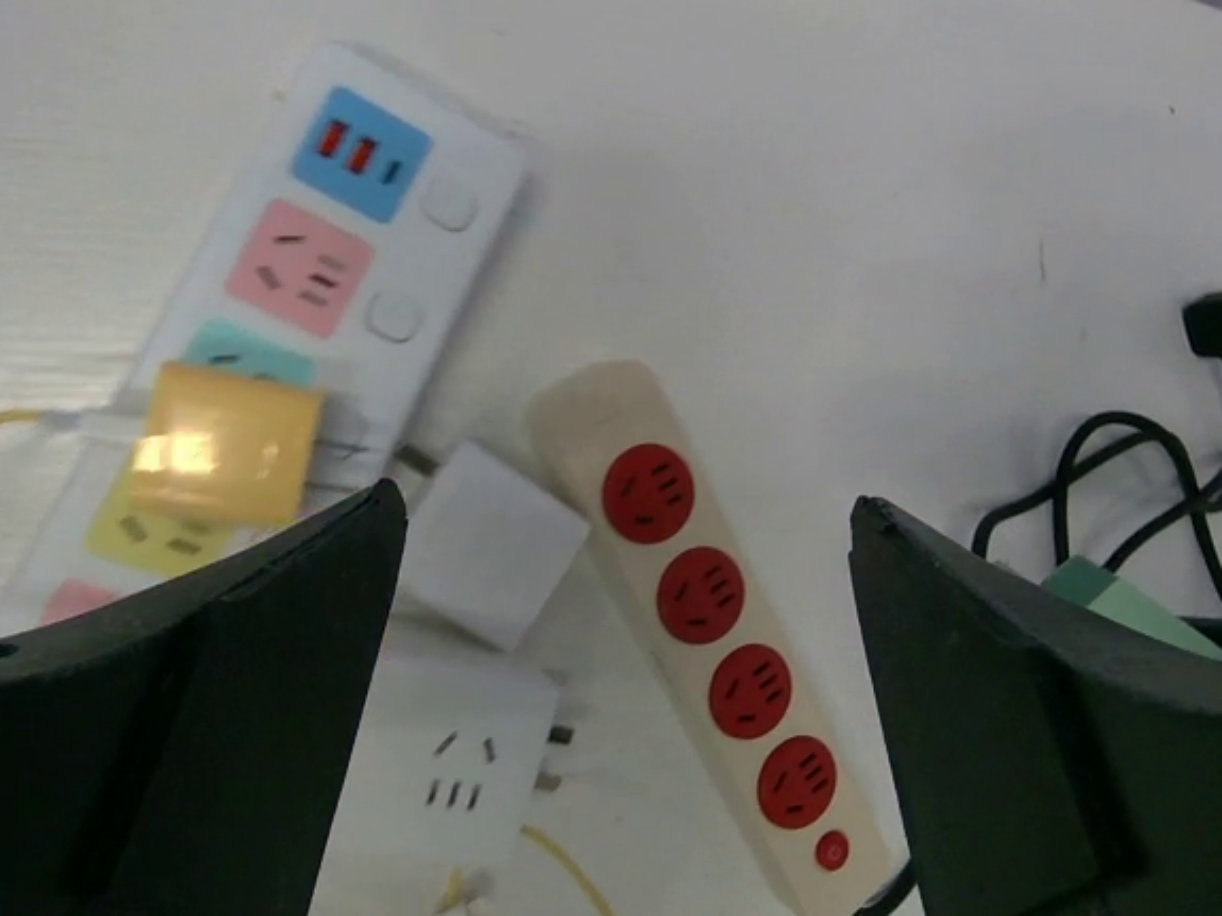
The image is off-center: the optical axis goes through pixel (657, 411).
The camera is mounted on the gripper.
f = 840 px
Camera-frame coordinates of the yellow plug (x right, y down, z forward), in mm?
-117, 10, 224
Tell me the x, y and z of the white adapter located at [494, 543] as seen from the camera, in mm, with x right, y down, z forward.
-55, 44, 281
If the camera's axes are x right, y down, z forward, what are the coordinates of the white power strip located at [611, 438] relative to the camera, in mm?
-17, 10, 301
